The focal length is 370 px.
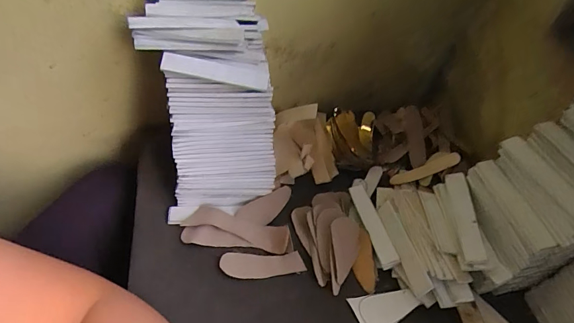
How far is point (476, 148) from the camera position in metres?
0.48

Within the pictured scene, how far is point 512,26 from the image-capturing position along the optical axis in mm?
463

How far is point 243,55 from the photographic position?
39.1 cm

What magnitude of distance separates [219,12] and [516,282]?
0.41 meters

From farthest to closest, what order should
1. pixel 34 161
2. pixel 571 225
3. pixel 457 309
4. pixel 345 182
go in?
pixel 34 161, pixel 345 182, pixel 457 309, pixel 571 225

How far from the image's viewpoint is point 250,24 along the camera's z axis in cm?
40.0

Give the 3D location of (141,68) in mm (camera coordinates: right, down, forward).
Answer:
(-182, -116, 457)

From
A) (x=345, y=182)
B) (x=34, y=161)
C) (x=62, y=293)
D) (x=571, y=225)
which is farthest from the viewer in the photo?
(x=34, y=161)

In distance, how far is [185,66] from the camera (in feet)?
1.22

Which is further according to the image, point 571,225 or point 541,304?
point 541,304

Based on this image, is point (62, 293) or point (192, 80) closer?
point (62, 293)

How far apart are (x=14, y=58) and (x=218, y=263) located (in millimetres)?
332

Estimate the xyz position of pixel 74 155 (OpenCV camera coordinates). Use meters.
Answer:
(-0.301, -0.009, 0.518)

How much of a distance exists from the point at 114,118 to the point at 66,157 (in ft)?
0.31

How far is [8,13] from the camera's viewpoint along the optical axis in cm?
38.5

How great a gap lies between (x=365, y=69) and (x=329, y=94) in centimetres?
6.5

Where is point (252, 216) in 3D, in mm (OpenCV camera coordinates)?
(-38, 61, 412)

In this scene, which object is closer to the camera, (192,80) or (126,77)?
(192,80)

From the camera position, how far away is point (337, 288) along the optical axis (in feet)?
1.22

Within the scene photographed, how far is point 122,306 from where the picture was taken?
0.28m

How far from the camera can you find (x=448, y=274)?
35.2 centimetres

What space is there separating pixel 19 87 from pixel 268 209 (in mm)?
339

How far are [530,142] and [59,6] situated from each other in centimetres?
50.7
